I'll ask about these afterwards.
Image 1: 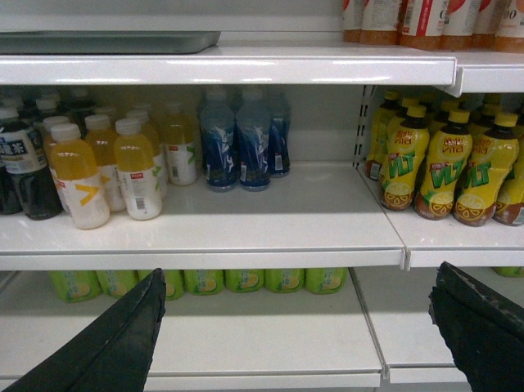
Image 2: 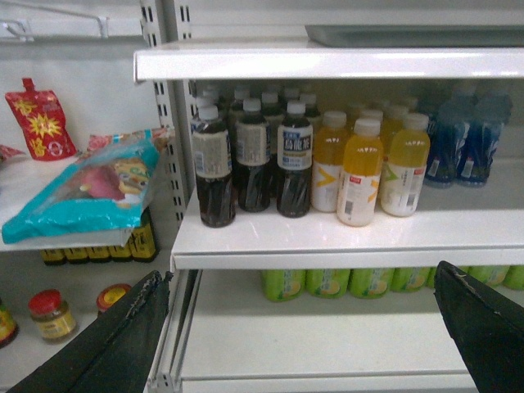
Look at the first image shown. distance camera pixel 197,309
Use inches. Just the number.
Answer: 30.2
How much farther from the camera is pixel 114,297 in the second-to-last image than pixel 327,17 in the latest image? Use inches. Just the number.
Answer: 4.0
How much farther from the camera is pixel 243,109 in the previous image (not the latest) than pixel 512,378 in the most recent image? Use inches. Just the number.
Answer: 23.1
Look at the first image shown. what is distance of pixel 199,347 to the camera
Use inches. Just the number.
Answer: 26.9
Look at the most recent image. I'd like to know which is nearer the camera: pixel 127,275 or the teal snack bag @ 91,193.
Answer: teal snack bag @ 91,193
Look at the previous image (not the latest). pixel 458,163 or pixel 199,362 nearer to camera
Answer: pixel 458,163
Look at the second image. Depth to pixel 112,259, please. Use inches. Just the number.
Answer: 35.8
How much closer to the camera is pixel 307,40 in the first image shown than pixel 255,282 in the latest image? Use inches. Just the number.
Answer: 7.4
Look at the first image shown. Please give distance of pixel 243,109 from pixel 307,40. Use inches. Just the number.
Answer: 7.3
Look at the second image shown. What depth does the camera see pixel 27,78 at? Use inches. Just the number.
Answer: 26.4
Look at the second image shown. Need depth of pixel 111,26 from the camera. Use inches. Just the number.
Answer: 26.0
